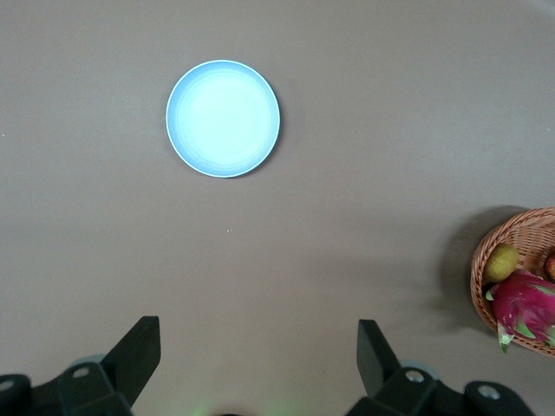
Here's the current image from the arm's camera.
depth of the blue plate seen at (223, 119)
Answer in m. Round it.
0.60 m
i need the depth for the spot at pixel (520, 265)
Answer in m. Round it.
0.62 m
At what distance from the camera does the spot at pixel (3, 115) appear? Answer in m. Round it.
0.62 m
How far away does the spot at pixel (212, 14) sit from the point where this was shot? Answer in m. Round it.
0.58 m
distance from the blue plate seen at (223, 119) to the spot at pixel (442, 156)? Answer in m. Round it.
0.40 m
